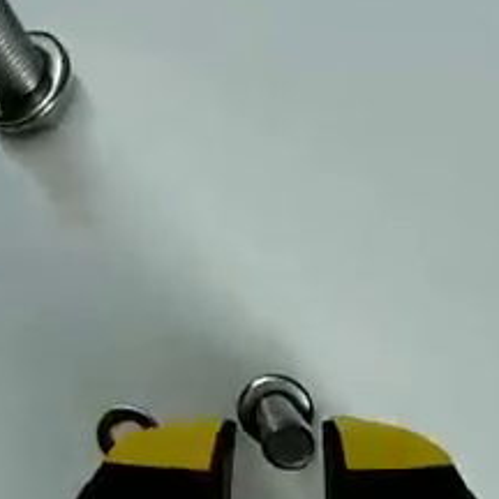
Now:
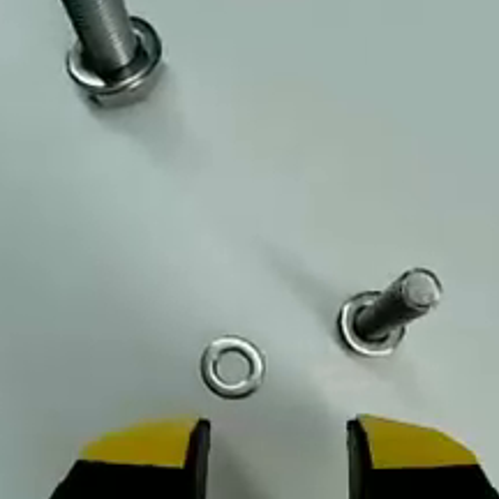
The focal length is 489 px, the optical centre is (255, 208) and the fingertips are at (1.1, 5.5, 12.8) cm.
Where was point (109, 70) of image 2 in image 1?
[16, 97]
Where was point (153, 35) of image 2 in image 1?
[61, 53]
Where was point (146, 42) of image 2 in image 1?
[53, 62]
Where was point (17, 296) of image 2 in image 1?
out of view
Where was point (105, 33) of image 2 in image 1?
[4, 60]
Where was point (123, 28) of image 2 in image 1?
[24, 52]
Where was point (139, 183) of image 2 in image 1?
[47, 219]
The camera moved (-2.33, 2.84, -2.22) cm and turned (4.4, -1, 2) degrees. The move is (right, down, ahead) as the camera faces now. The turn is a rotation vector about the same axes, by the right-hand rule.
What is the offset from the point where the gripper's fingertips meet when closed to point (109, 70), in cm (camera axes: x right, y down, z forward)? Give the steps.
Same point in image 1: (16, 97)
Lens distortion: too large to triangulate
Depth ≈ 16.9 cm
Right of the camera ≈ -5.3 cm
Down from the camera ≈ -5.1 cm
Offset = (right, down, depth) - fingertips = (-5.3, -5.1, 16.9) - (1.1, 5.5, 12.8) = (-6.4, -10.6, 4.1) cm
Between the fingers? no
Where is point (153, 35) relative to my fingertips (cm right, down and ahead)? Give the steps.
Same point in image 1: (61, 53)
Lens distortion: too large to triangulate
Depth ≈ 17.5 cm
Right of the camera ≈ -3.9 cm
Down from the camera ≈ -6.6 cm
Offset = (right, down, depth) - fingertips = (-3.9, -6.6, 17.5) - (1.1, 5.5, 12.8) = (-5.0, -12.1, 4.7) cm
Between the fingers? no
